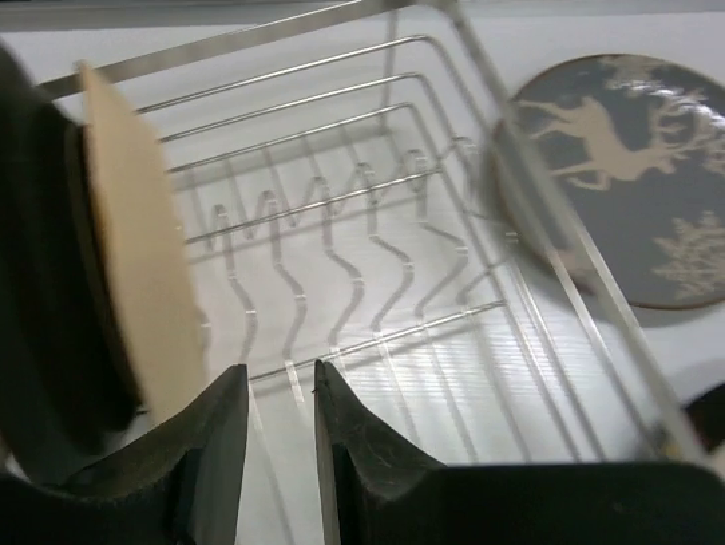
Is the dish rack at (x=337, y=198) less than 20 in away from the gripper tips or not? Answer in JSON. Answer: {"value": true}
What is the depth value of the tan plate at (x=137, y=265)? (in inches) Answer in JSON. Answer: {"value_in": 7.6}
Tell me which way, left or right, the TCP should go for the tan plate at (x=137, y=265). Answer in JSON. Answer: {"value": "left"}
